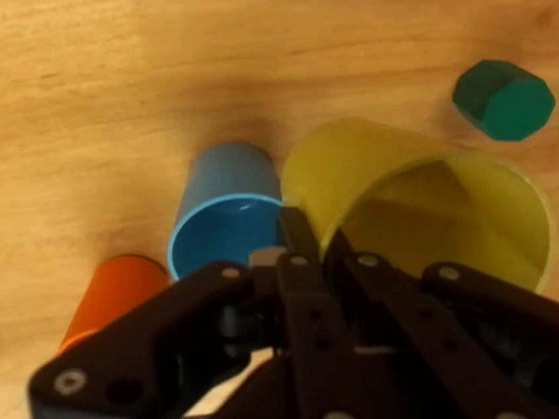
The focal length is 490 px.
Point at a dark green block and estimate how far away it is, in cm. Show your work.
Position in the image: (505, 100)
Endpoints: (486, 133), (520, 67)
Size in the image = sqrt((520 - 486)**2 + (133 - 67)**2) = 74 px
Real size ~ 3.9 cm
Depth = focal length * real size / size in the image = 490 * 3.9 / 74 = 25.8 cm
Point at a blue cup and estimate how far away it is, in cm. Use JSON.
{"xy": [219, 221], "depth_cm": 31.7}
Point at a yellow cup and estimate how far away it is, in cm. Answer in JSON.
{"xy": [425, 202], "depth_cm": 19.4}
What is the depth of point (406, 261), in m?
0.18
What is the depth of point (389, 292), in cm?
10.7
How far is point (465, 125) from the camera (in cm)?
30.8
